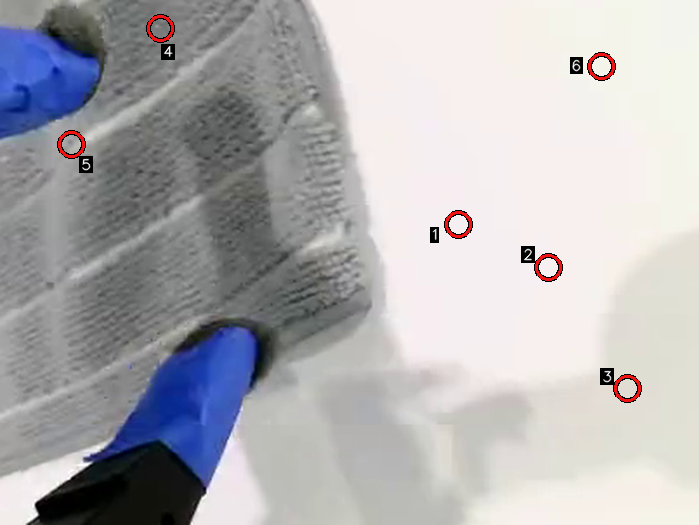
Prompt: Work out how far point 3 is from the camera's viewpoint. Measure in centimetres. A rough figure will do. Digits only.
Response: 16

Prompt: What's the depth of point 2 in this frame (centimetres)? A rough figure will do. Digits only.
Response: 16

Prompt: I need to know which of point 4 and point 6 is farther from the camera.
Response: point 4

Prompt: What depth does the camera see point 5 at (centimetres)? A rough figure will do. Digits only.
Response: 18

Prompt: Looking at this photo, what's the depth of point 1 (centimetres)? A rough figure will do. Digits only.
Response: 16

